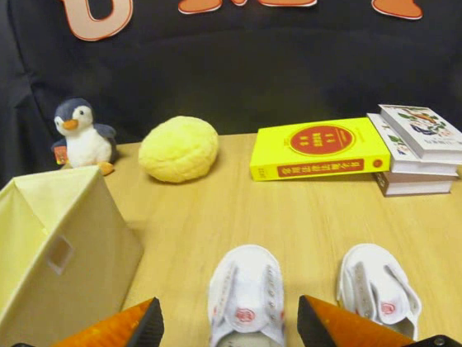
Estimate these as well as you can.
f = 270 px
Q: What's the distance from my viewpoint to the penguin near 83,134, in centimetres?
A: 58.2
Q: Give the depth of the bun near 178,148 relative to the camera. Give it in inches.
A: 20.1
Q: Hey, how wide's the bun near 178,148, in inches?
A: 6.4
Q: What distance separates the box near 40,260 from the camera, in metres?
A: 0.196
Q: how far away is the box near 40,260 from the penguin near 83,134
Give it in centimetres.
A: 48.5
